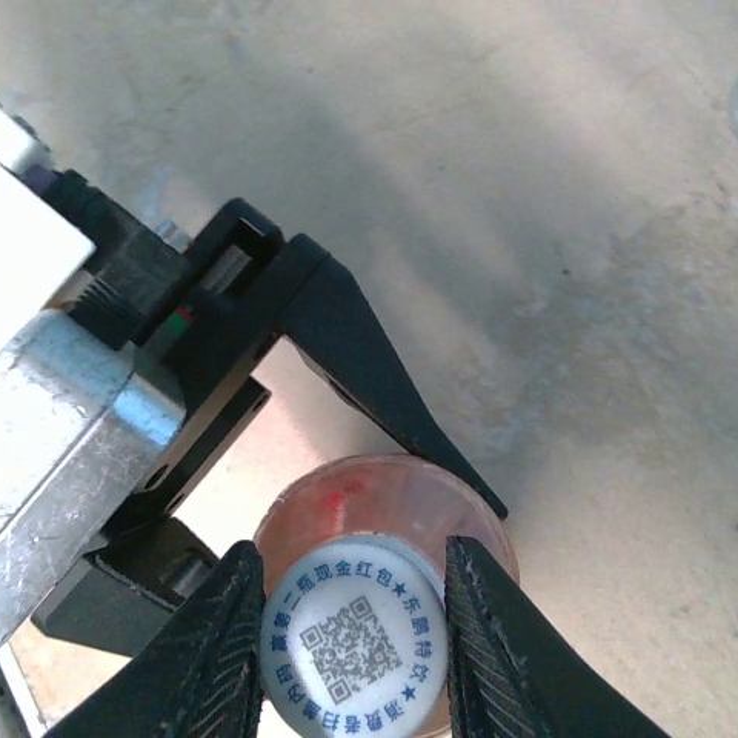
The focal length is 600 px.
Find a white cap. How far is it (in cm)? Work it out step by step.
Pixel: (352, 646)
Edges: (260, 636), (445, 636)
Apparent size = 445 - 260 = 185 px
Physical size ≈ 2.6 cm
Depth = focal length · physical size / apparent size = 600 · 2.6 / 185 = 8.4 cm
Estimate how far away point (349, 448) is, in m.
0.284
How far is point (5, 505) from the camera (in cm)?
7.3
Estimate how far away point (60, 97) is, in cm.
35.6
